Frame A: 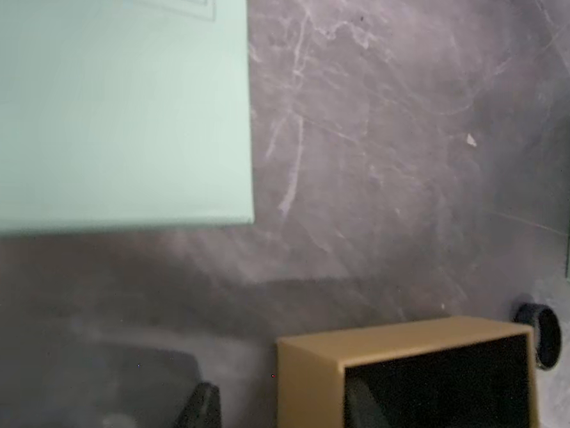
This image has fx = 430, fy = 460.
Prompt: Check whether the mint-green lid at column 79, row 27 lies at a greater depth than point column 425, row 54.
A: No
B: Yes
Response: A: No

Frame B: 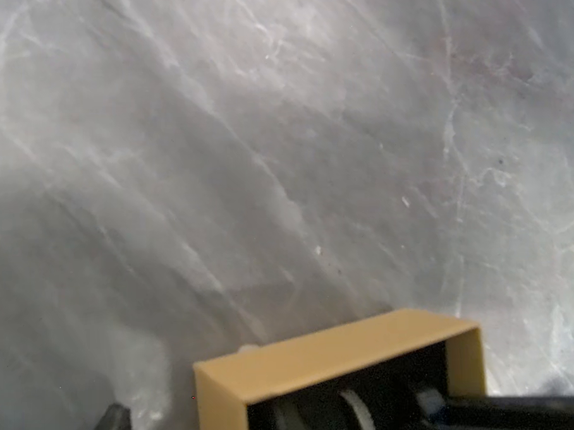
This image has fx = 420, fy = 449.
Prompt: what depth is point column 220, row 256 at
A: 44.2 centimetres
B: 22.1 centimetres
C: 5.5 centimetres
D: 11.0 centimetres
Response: D: 11.0 centimetres

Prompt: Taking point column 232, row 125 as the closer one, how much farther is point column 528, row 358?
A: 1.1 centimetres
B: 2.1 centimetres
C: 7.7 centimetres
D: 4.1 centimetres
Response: C: 7.7 centimetres

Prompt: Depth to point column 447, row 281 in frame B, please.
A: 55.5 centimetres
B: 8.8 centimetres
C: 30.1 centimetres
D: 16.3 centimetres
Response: D: 16.3 centimetres

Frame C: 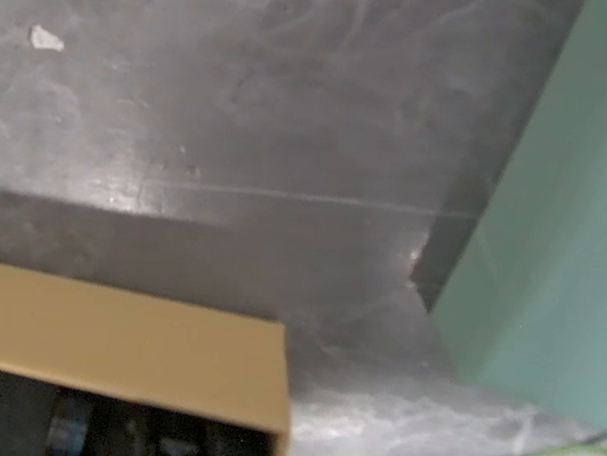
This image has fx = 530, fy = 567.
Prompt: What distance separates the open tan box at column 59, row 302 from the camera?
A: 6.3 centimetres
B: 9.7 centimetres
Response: B: 9.7 centimetres

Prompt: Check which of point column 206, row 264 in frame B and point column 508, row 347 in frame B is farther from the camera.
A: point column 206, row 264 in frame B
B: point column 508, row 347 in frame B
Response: B: point column 508, row 347 in frame B

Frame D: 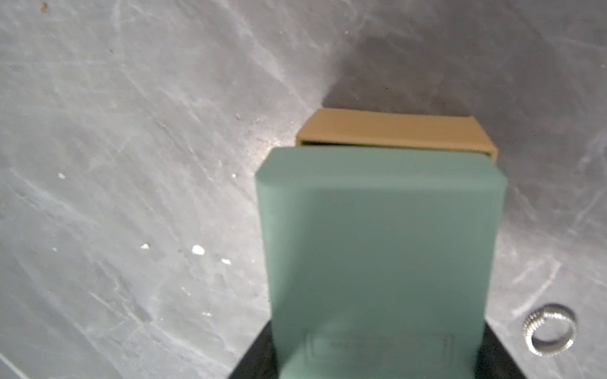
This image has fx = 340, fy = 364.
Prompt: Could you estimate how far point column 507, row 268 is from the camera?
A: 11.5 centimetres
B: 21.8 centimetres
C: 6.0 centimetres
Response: A: 11.5 centimetres

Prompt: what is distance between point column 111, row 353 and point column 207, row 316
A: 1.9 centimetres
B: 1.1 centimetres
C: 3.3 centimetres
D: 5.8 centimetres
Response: D: 5.8 centimetres

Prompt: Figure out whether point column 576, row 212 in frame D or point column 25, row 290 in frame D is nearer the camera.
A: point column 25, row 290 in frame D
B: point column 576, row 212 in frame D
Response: B: point column 576, row 212 in frame D

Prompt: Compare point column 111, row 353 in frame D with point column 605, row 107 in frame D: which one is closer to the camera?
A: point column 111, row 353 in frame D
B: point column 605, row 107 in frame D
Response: B: point column 605, row 107 in frame D

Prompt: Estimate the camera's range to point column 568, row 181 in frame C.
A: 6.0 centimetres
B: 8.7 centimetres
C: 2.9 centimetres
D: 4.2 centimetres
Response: B: 8.7 centimetres

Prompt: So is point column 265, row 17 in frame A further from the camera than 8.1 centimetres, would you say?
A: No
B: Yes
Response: B: Yes

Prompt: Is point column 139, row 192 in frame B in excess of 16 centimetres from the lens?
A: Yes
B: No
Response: B: No

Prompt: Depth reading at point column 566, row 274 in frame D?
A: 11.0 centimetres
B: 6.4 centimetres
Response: A: 11.0 centimetres

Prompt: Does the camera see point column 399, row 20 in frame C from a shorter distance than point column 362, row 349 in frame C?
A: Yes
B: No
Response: A: Yes

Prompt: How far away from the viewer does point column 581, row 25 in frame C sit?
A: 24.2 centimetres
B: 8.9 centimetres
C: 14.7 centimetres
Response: B: 8.9 centimetres

